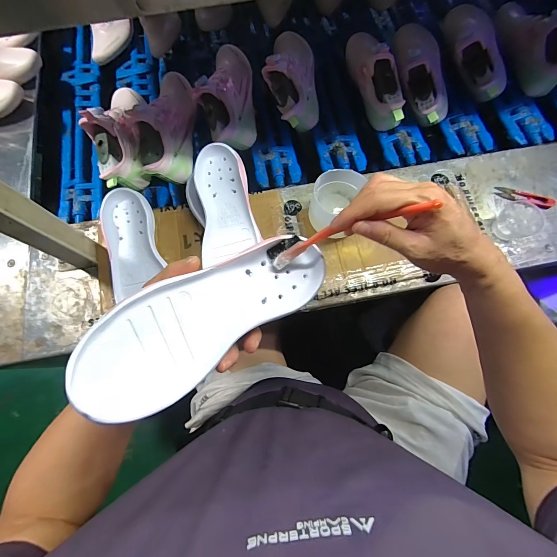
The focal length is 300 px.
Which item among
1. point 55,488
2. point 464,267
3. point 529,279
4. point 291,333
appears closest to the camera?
point 464,267

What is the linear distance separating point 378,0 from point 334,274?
75.1 centimetres

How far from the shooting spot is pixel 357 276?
51.9cm

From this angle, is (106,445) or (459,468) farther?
(459,468)

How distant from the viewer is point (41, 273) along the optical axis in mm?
516

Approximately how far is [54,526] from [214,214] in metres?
0.40

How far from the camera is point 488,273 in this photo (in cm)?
27.3

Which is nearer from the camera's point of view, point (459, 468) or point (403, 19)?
point (459, 468)

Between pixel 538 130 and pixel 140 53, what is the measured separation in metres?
0.92

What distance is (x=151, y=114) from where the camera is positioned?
54.7cm

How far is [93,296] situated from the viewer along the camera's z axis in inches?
20.14

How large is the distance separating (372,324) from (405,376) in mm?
765

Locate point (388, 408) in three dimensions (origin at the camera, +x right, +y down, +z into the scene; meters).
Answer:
(0.167, 0.196, 0.472)

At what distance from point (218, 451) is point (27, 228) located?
0.36 metres

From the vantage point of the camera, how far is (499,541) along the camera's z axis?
0.21 meters

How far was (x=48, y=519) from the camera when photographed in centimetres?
29.0

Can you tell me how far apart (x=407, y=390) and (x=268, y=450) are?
290mm

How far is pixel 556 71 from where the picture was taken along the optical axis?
60.9 cm

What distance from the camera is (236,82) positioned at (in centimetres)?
59.6

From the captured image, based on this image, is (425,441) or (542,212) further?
(542,212)

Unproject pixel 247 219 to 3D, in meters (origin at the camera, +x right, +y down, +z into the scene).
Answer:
(-0.052, -0.099, 0.490)

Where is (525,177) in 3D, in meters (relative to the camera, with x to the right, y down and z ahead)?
(0.470, -0.195, 0.573)

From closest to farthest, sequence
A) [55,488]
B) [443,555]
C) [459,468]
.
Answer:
[443,555] → [55,488] → [459,468]
